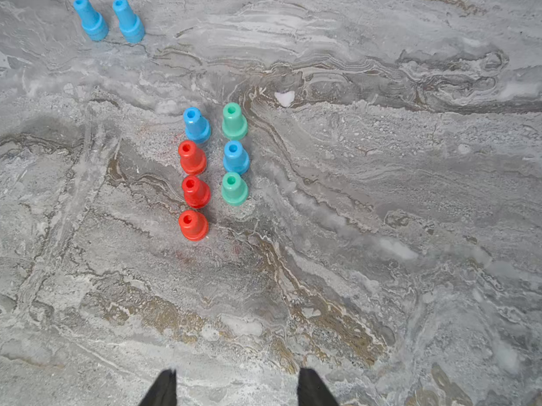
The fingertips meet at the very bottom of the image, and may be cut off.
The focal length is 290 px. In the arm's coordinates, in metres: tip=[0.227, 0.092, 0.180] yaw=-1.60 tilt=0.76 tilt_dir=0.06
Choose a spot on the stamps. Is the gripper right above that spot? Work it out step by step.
Stamps: at (196, 192)
Going straight down, the gripper lands at: (257, 341)
Gap right in the image ≈ -0.053 m
Gap up in the image ≈ 0.120 m
Image right, in the arm's axes = (cos(yaw), sin(yaw)) = (cos(-1.60), sin(-1.60)) = (-0.029, -1.000)
Image up, in the arm's axes = (-sin(yaw), cos(yaw)) = (1.000, -0.029)
Move = gap right · image right + gap up · image up = -0.053 · (-0.029, -1.000) + 0.120 · (1.000, -0.029) = (0.122, 0.050) m
New position = tip + move = (0.227, 0.092) + (0.122, 0.050) = (0.349, 0.142) m
Length of the move = √(0.122² + 0.050²) = 0.132 m
Lined up (within 0.02 m)? 0.132 ≥ 0.02, so no
